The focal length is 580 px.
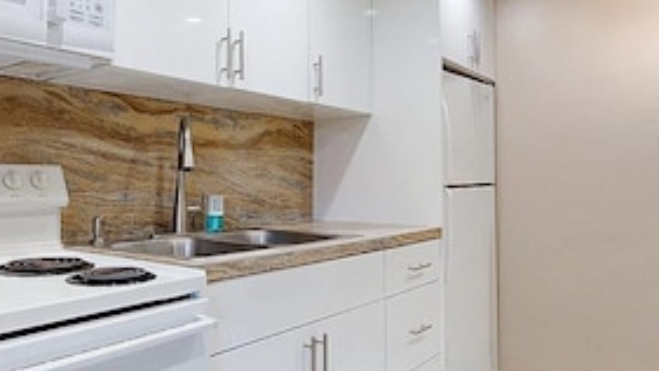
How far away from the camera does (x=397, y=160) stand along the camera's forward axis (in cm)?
261

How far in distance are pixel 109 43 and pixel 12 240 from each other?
1.93ft

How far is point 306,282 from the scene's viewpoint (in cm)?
167

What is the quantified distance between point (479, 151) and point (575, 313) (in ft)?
2.90

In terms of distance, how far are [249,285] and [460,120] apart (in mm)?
1580

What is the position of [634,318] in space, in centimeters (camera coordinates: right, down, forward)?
(132, 59, 289)

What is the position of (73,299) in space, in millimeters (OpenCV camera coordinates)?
(-468, 207, 993)

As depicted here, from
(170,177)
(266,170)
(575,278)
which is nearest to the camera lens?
(170,177)

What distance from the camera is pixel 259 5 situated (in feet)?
6.46

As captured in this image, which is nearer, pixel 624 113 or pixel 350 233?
pixel 350 233

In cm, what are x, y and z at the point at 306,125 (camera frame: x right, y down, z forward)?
(-14, -29, 281)

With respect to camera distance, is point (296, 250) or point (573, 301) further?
point (573, 301)

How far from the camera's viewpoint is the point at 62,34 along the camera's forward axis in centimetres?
124

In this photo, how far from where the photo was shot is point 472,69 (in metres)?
2.87

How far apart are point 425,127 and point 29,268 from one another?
1.75 metres

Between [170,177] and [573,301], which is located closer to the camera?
[170,177]

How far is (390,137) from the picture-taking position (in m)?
2.63

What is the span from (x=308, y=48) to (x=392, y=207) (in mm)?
814

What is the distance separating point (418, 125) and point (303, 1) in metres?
0.73

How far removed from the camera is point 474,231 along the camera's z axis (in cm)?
289

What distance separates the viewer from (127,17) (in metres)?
1.46

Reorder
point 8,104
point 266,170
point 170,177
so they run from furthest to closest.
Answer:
point 266,170 → point 170,177 → point 8,104

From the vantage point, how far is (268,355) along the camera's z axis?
1.54 meters
